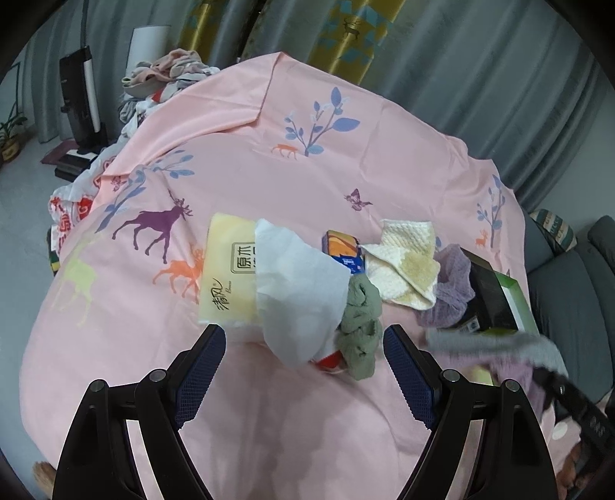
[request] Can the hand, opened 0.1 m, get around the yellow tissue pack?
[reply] yep
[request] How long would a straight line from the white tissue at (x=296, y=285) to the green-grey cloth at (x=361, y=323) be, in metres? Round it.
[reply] 0.07 m
